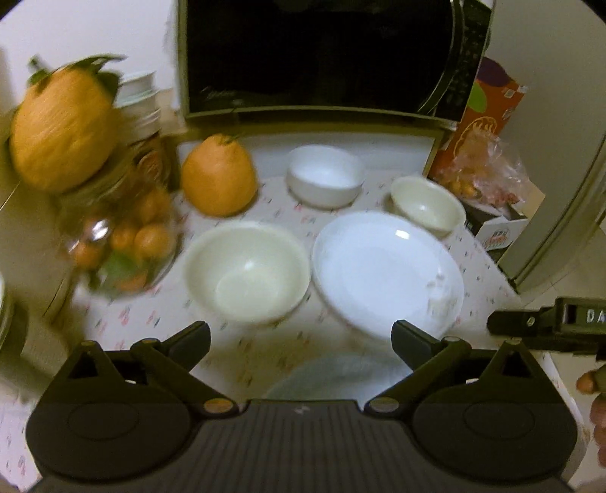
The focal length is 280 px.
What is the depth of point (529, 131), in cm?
54.9
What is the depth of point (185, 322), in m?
0.25
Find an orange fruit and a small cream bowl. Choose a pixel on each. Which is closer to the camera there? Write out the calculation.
Orange fruit: at (218, 176), depth ≈ 30.3 cm
Small cream bowl: at (428, 203), depth ≈ 40.6 cm
Depths: 30.3 < 40.6
Closer to the camera: orange fruit
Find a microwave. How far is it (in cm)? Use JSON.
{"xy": [317, 56], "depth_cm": 27.8}
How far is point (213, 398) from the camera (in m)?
0.06
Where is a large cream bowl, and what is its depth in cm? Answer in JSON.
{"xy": [245, 273], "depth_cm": 30.0}
